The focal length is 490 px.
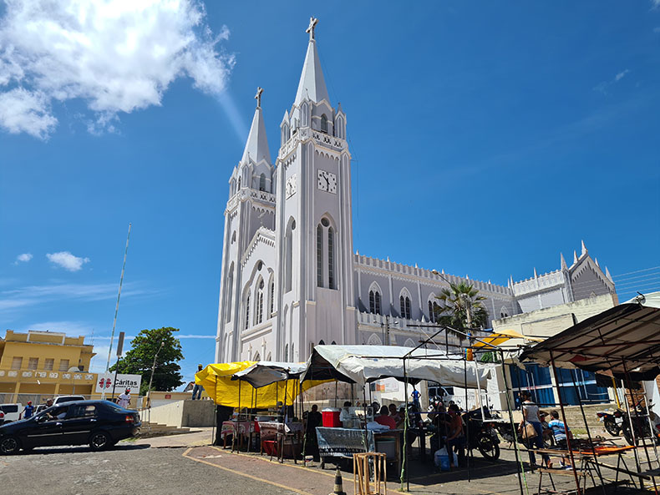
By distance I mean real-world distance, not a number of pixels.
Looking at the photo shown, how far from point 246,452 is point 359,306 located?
25487 mm

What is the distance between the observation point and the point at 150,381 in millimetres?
41656

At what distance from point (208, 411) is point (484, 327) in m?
25.3

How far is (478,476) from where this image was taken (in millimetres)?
9484

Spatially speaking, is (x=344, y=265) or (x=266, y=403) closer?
(x=266, y=403)

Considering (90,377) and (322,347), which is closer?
(322,347)

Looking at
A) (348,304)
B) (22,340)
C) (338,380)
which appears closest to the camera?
(338,380)

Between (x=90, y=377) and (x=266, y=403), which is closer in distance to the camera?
(x=266, y=403)

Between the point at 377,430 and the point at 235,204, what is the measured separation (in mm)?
36515

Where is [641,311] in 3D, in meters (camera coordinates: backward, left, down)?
(-6.02, -3.86, 0.80)

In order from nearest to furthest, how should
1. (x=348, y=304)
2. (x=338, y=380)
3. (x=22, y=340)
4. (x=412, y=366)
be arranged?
(x=412, y=366) → (x=338, y=380) → (x=348, y=304) → (x=22, y=340)

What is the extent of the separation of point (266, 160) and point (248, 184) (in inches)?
136

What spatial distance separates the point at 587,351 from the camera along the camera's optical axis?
26.3 feet

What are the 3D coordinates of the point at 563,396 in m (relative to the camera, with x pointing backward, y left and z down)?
(-19.42, -9.34, 5.98)

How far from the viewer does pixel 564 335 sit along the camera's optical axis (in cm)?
627

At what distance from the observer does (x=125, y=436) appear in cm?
1523

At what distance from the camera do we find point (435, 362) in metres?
11.1

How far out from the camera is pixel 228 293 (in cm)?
4234

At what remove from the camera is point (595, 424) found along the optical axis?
1555cm

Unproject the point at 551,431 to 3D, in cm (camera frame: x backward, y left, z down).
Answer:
(-1123, -513, 425)

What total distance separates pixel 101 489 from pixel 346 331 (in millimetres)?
24201

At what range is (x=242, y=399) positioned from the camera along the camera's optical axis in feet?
51.7

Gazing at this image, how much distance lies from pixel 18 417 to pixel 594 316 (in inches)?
1078
